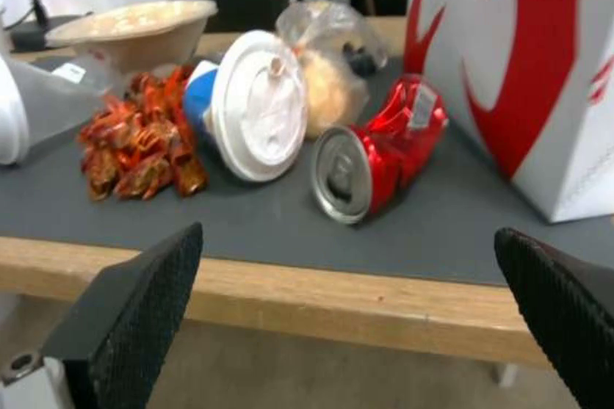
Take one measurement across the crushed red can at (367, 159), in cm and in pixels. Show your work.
True size ≈ 13.2 cm
Opposite edges: (315, 199), (443, 103)
Size in pixels = √((443 − 315)² + (199 − 103)²) = 160 px
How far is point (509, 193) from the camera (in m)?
0.28
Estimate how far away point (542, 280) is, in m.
0.10
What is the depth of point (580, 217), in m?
0.25
